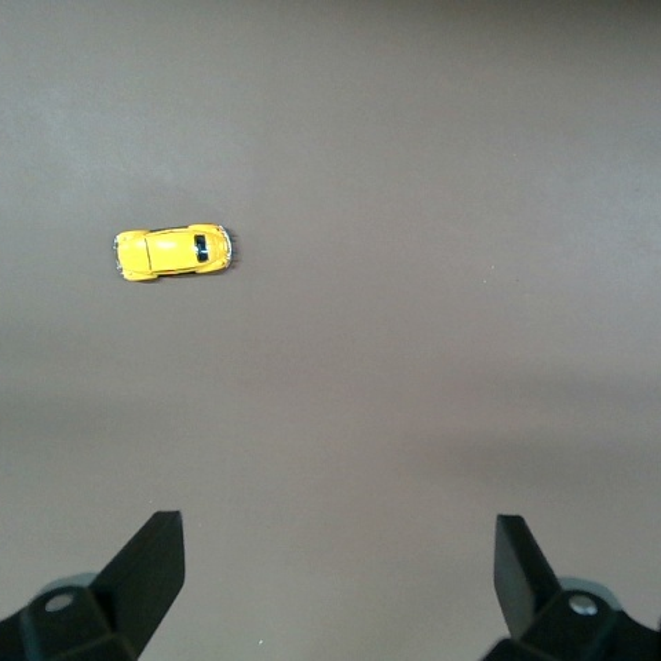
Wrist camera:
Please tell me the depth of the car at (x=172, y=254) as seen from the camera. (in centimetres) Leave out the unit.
48.7

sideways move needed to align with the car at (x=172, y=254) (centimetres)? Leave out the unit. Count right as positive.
-17.5

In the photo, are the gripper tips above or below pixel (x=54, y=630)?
above

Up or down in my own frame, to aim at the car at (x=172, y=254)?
up

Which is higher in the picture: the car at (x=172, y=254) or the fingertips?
the car at (x=172, y=254)

